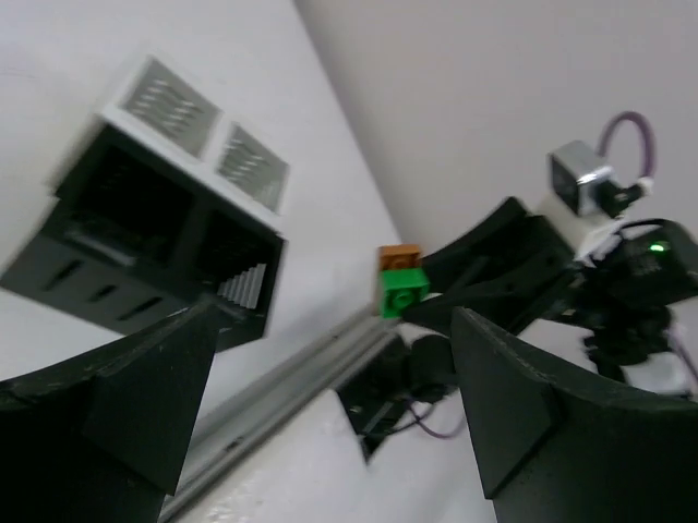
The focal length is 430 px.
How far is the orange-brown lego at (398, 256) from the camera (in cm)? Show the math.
True size ≈ 3.0 cm
Opposite edges: (380, 258), (420, 255)
Size in pixels = √((420 − 380)² + (258 − 255)²) = 40 px
Distance from the camera = focal length × true size / size in pixels = 430 × 3.0 / 40 = 32.2 cm
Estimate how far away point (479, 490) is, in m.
0.801
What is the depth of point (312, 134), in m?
0.744
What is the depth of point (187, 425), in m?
0.124
